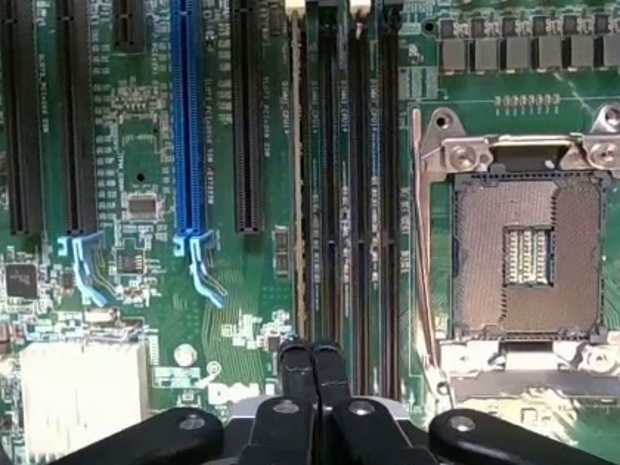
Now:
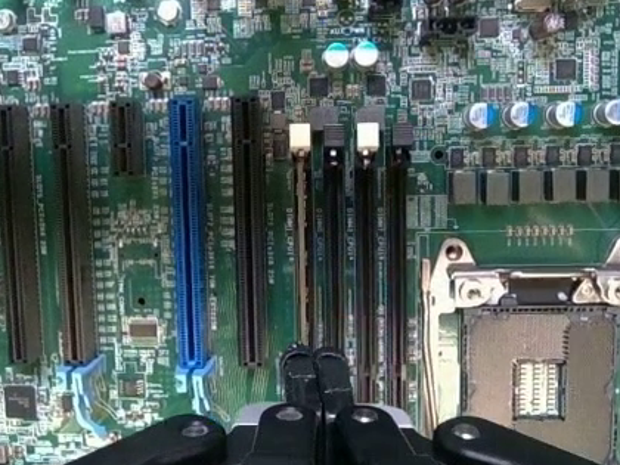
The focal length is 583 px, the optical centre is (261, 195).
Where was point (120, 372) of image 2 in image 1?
[119, 248]
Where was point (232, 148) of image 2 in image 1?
[229, 22]
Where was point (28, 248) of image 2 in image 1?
[31, 124]
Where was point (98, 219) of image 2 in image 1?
[98, 96]
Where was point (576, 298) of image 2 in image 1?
[563, 165]
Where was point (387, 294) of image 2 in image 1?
[380, 163]
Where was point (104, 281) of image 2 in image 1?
[104, 157]
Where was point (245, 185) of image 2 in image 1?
[242, 54]
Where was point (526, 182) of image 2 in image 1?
[513, 50]
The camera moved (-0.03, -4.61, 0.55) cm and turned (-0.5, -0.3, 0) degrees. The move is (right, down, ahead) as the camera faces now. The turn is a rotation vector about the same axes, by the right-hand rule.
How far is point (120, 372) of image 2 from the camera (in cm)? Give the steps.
In image 1: (119, 248)
Lens distortion: small
Corrected for the turn = (119, 248) rotated by (0.5, 0.3, 0) degrees = (122, 243)
Disparity in y = 243 - 372 = -129 px
Pixels from centre = 243 - 195 = 48 px
Depth = (focal length * move down - pixels from centre * move ahead) / disparity = (583 * (-4.61) - 48 * 0.55) / (-129) = (-2687.63 - 26.4) / (-129) = -2714.03 / (-129) = 21.0 cm
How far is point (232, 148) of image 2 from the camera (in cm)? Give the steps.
In image 1: (229, 22)
Lens distortion: small
Corrected for the turn = (229, 22) rotated by (0.5, 0.3, 0) degrees = (232, 16)
Disparity in y = 16 - 148 = -132 px
Pixels from centre = 16 - 195 = -179 px
Depth = (focal length * move down - pixels from centre * move ahead) / disparity = (583 * (-4.61) - (-179) * 0.55) / (-132) = (-2687.63 - (-98.45)) / (-132) = -2589.18 / (-132) = 19.6 cm
